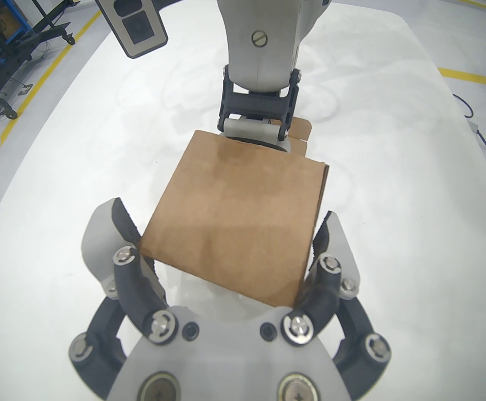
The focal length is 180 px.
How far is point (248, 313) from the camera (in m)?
0.144
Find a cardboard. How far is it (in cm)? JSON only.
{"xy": [233, 219], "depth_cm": 9.5}
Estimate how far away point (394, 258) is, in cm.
15.5
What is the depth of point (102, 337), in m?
0.065
